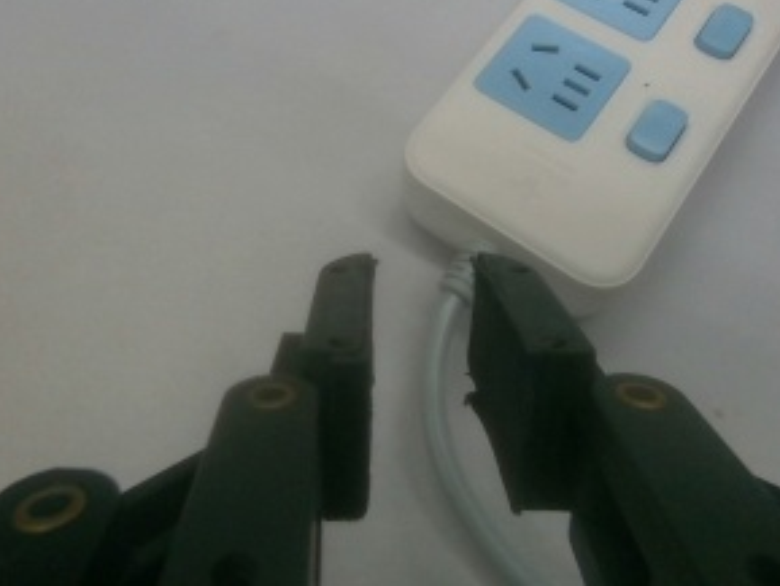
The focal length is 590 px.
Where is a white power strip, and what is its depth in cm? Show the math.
Position in the image: (565, 141)
Endpoints: (517, 9), (722, 139)
Size in pixels = √((722 - 517)² + (139 - 9)²) = 243 px
Real size ≈ 6.9 cm
Depth = focal length × real size / size in pixels = 590 × 6.9 / 243 = 16.8 cm
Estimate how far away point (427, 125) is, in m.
0.162
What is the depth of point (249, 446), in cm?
6.3
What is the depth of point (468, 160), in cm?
15.8
